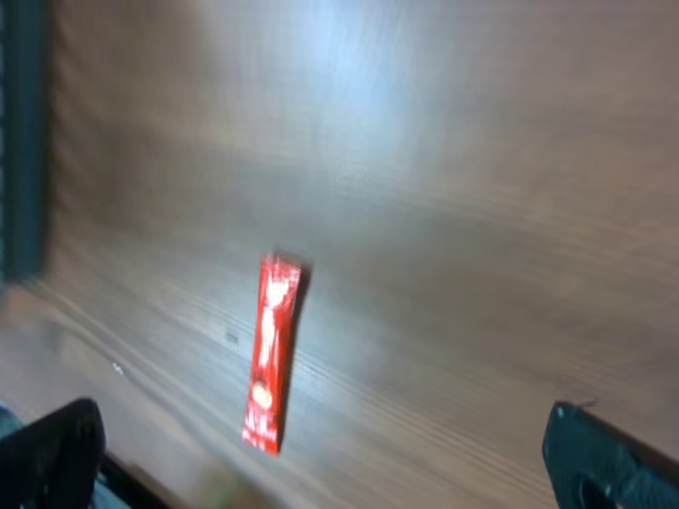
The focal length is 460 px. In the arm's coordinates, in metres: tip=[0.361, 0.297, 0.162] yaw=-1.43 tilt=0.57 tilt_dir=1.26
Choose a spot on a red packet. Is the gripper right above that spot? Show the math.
Red packet: pixel (279, 276)
Going straight down, the gripper lands at: (489, 267)
Gap right in the picture ≈ -0.134 m
Gap up in the picture ≈ -0.021 m
Picture right, in the arm's axes = (cos(yaw), sin(yaw)) = (cos(-1.43), sin(-1.43)) = (0.140, -0.990)
Picture up, in the arm's axes = (-sin(yaw), cos(yaw)) = (0.990, 0.140)
Move = gap right × picture right + gap up × picture up = -0.134 × (0.140, -0.990) + (-0.021) × (0.990, 0.140) = (-0.040, 0.130) m
New position = tip + move = (0.361, 0.297) + (-0.040, 0.130) = (0.321, 0.427) m
Distance to move = √((-0.040)² + 0.130²) = 0.136 m
Lined up (within 0.02 m)? 0.136 ≥ 0.02, so no
